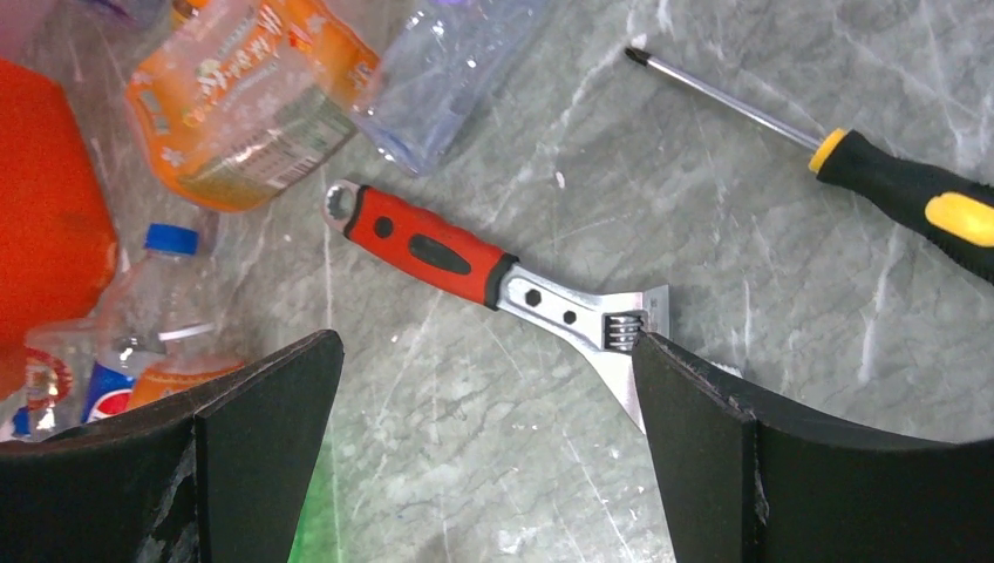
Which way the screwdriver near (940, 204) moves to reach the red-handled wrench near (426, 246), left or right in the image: left.
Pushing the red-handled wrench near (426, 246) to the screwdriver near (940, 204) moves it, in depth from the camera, closer
